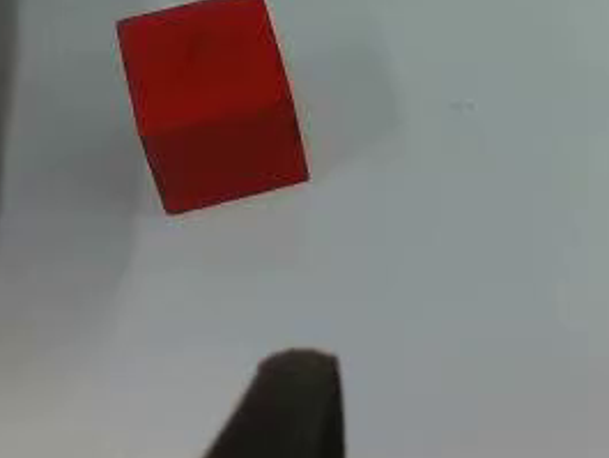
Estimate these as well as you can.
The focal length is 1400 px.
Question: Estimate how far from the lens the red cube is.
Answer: 0.445 metres

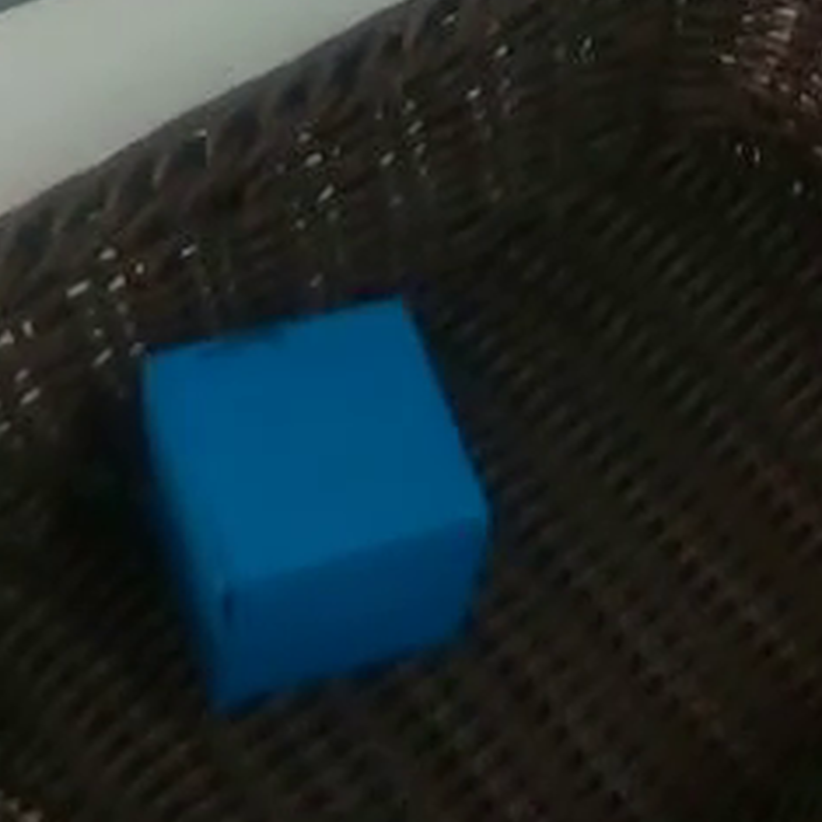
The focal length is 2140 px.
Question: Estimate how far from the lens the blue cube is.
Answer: 0.373 metres

